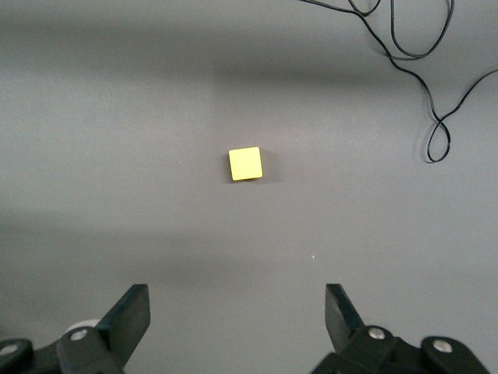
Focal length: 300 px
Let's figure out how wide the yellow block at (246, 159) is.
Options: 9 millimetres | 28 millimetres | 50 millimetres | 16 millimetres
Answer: 50 millimetres
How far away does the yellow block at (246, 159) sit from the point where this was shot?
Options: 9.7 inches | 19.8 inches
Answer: 19.8 inches
